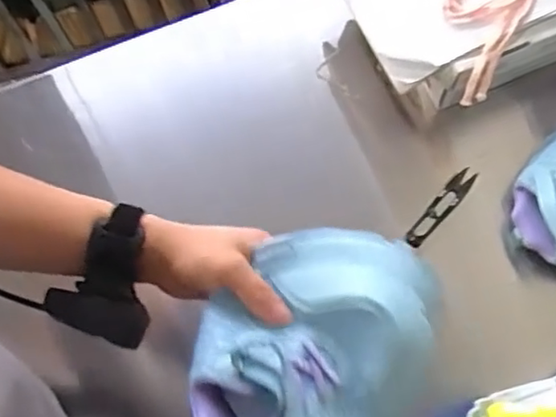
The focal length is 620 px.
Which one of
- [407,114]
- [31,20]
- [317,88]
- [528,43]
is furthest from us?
[317,88]

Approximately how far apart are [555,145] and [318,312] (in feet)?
1.079

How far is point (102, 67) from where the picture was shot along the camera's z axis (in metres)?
1.733

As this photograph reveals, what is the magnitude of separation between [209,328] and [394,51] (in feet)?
1.049

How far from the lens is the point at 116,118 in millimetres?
1821

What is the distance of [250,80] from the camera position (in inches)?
66.76

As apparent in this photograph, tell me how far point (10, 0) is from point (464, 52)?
37.57 inches

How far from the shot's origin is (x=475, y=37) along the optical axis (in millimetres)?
582

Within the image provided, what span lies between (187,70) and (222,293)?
134.4cm

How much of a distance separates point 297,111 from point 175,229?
131.6 centimetres

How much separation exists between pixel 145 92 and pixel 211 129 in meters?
0.206

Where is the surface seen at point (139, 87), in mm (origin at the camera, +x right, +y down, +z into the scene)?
(-378, -330, 1760)

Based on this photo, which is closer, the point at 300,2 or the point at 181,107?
the point at 300,2

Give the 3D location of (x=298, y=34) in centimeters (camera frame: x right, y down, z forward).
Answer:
(5.1, -42.3, 154.6)

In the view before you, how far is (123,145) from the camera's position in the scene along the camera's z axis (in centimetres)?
186.0

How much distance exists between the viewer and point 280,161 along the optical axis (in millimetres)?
1844

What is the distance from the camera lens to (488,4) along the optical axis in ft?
1.913

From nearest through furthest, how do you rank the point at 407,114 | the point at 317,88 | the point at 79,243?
the point at 79,243 → the point at 407,114 → the point at 317,88

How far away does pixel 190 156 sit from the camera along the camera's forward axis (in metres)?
1.876

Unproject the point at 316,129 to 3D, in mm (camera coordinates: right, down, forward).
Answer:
(111, -221, 1769)

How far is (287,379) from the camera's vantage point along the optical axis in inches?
16.24

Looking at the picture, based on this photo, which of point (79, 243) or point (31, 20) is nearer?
point (79, 243)

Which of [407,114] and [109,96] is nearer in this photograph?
[407,114]
